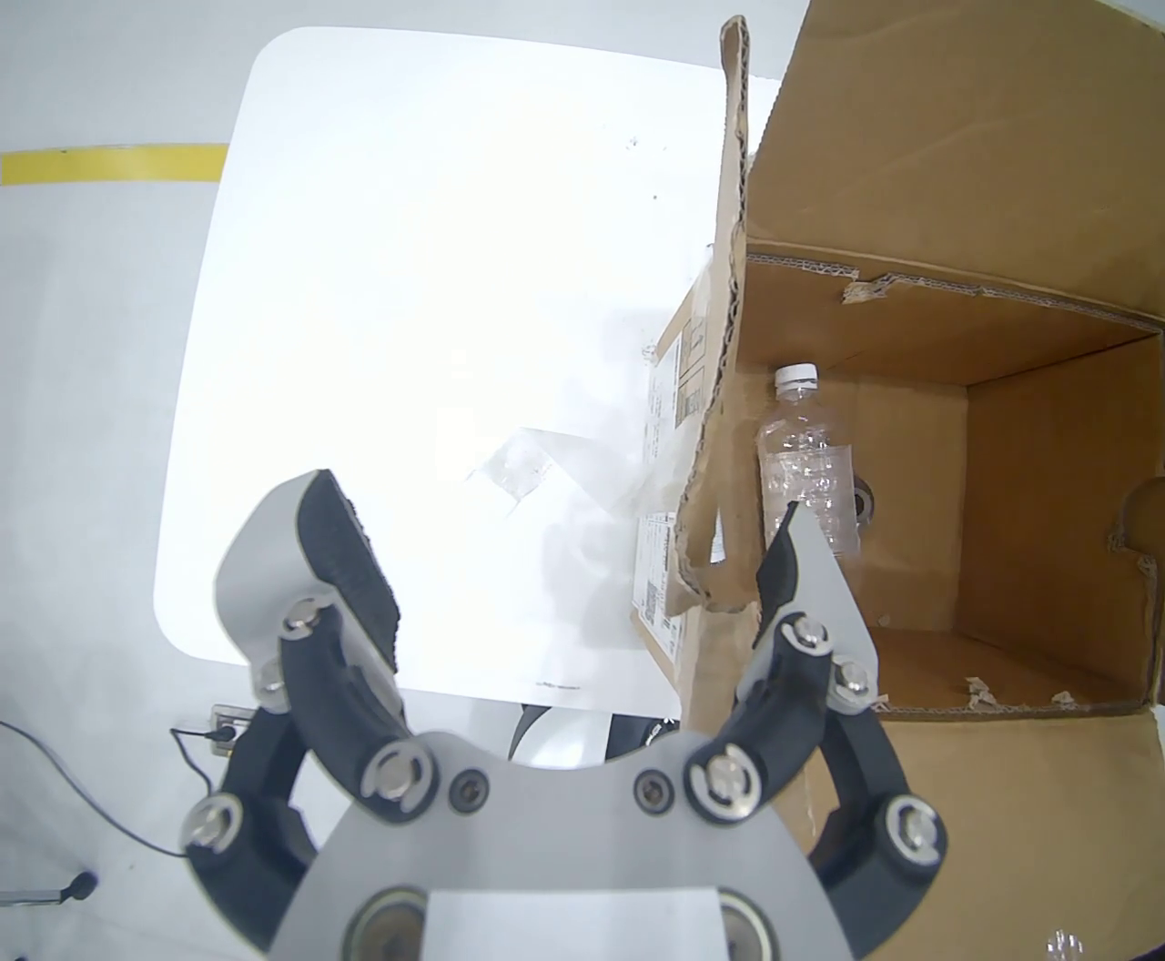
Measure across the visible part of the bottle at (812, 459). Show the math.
Real size ≈ 7.0 cm
Edge pixels: (759, 464), (851, 456)
Size in pixels = √((851 − 759)² + (464 − 456)²) = 92 px
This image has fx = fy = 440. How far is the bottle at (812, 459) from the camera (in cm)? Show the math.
Distance from the camera = focal length × real size ÷ size in pixels = 440 × 7.0 ÷ 92 = 33.5 cm
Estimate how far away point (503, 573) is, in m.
0.369
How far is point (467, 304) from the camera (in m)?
0.373
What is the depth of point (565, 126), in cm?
37.8
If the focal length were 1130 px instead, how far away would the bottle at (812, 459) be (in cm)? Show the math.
Distance from the camera = focal length × real size ÷ size in pixels = 1130 × 7.0 ÷ 92 = 86.0 cm
